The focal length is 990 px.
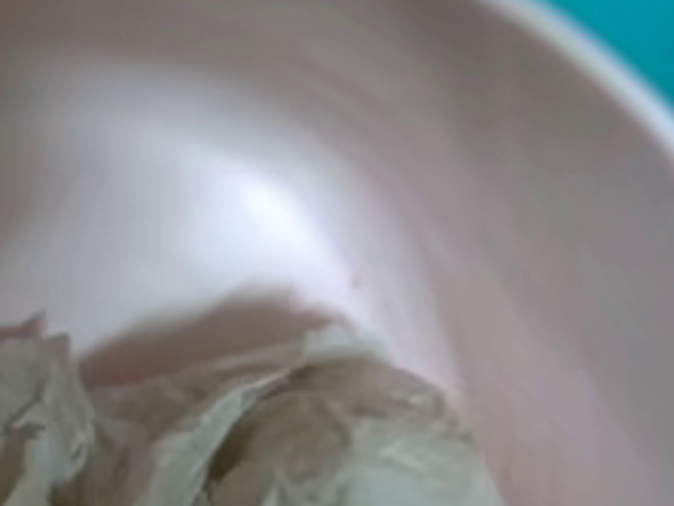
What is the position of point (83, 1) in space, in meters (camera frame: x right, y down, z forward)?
(-0.024, -0.024, 0.094)

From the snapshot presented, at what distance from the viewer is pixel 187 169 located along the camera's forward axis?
10.7 cm

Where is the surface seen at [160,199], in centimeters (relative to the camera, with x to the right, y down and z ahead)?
(-1.9, -0.6, 10.7)

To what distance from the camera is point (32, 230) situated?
104 millimetres

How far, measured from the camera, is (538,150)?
109mm

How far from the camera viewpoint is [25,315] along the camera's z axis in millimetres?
106

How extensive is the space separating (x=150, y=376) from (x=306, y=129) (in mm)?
32

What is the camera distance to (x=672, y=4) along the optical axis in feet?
0.381

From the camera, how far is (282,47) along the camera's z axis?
0.335 feet

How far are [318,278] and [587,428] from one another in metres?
0.035

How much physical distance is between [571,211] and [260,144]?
0.108 ft

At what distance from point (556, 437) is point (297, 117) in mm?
48

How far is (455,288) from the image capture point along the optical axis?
117 mm

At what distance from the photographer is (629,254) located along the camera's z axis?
0.114m

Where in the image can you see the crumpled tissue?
(126, 501)
